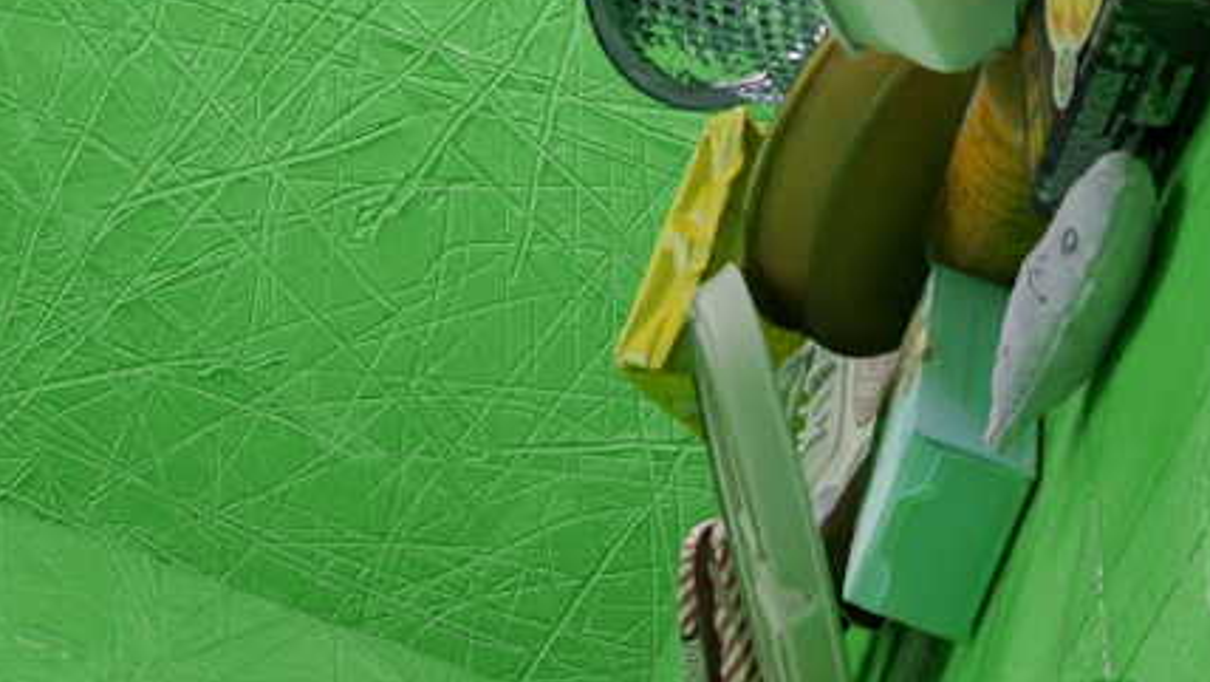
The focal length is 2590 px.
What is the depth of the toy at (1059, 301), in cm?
88.3
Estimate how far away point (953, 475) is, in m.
0.991
